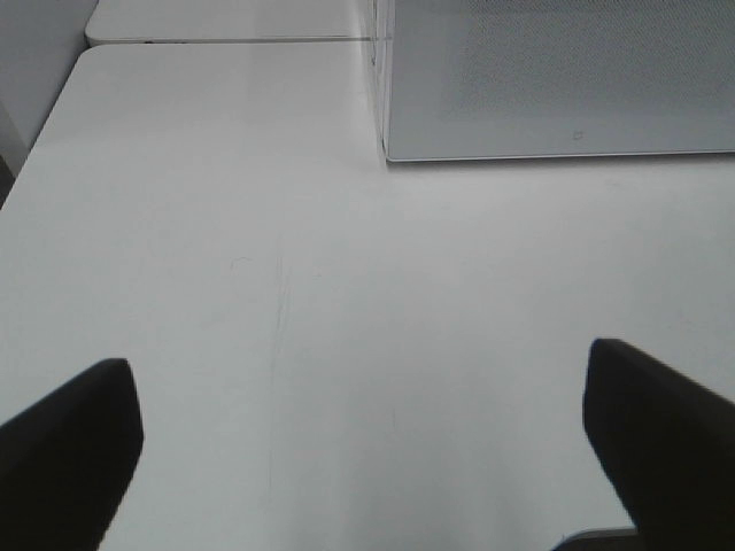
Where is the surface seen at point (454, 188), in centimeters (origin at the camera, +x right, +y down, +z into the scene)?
(8.4, -5.8, 53.5)

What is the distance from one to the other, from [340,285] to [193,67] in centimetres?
36.9

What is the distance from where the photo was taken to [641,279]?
46.4 centimetres

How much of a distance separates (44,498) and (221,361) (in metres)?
0.34

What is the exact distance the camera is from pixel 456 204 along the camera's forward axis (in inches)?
20.47

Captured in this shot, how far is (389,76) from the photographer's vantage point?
1.531 feet

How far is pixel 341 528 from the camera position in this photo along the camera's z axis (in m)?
0.34

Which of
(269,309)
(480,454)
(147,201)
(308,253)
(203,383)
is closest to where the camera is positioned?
(480,454)

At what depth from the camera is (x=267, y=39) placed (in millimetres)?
711

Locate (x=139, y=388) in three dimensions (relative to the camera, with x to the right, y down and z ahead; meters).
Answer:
(-0.159, 0.097, 0.401)

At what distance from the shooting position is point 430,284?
46.2cm

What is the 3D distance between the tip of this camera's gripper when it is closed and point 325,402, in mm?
285

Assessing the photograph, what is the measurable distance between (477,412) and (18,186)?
1.514 ft

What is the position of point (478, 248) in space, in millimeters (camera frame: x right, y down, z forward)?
(97, -2, 486)

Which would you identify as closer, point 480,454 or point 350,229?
point 480,454

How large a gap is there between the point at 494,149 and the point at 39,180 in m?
0.43

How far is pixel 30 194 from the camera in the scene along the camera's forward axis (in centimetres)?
53.1

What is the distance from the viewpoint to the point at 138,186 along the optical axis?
1.764 ft

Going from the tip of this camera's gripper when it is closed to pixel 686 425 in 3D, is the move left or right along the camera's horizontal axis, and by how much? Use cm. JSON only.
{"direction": "right", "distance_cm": 5.0}

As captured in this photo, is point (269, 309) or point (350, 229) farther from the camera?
point (350, 229)

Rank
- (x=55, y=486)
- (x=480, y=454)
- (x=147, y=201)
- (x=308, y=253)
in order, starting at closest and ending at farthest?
(x=55, y=486) → (x=480, y=454) → (x=308, y=253) → (x=147, y=201)

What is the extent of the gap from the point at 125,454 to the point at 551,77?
0.46 meters

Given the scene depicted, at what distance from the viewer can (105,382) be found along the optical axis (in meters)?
0.11

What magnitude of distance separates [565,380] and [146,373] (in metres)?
0.30

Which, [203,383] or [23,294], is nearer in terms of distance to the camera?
[203,383]

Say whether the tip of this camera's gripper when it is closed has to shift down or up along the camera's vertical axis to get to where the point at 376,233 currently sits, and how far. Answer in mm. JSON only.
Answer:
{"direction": "up", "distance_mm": 47}

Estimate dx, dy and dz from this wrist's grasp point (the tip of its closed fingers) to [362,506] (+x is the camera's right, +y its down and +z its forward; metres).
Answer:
(-0.002, 0.125, 0.229)
